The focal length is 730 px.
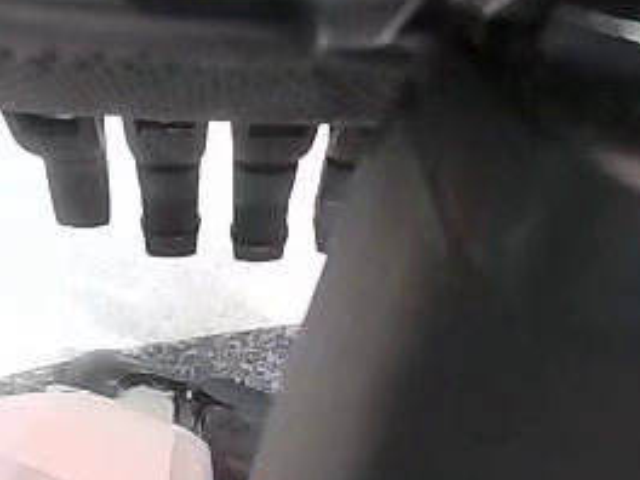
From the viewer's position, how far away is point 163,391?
45.8 cm

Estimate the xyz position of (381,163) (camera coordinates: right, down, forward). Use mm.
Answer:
(5, -6, 65)

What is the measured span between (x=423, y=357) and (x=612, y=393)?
13 mm

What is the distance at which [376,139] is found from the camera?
2.65 inches

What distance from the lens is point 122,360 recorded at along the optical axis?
49.2cm

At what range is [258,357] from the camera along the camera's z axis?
52.1 cm

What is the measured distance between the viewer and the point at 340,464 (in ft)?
0.20

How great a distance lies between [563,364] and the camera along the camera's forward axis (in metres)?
0.06

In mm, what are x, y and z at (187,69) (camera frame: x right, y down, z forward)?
(-13, -16, 71)

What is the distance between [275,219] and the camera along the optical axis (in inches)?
7.68

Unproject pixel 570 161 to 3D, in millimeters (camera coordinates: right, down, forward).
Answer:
(17, -5, 54)

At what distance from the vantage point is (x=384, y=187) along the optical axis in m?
0.06

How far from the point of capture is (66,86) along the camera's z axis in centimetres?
7.6
